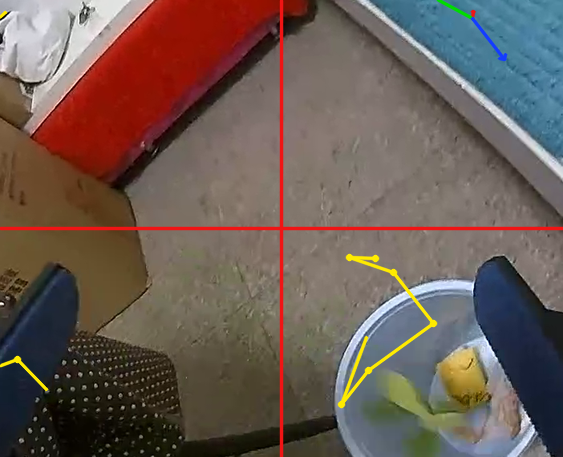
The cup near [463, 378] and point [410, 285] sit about 21 cm from each other.
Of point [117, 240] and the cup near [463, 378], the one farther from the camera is point [117, 240].
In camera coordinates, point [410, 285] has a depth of 84 cm.
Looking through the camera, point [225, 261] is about 112 cm away.
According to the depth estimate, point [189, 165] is 132 cm from the camera.
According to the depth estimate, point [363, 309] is 88 cm from the camera.
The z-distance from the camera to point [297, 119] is 115 cm.
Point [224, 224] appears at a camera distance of 116 cm.
